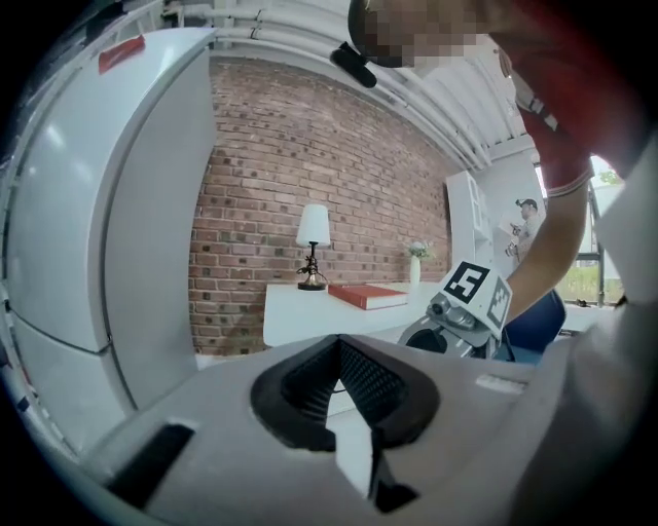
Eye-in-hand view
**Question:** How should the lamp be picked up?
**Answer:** Gently, by its dark stem, keeping it upright.

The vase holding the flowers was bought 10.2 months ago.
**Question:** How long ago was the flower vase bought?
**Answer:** The flower vase was bought 10.2 months ago.

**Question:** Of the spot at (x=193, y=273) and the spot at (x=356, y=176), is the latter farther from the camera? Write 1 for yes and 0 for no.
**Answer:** 1

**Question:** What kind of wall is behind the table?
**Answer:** A brick wall.

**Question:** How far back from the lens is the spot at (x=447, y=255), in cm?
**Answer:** 147.3 cm

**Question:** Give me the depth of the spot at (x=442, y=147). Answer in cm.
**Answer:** 157.3 cm

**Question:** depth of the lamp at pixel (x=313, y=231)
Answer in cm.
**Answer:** 64.7 cm

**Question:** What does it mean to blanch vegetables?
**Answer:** Boil them briefly, then cool in ice water.

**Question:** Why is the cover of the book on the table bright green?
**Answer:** The book's cover isn't green, it's red.

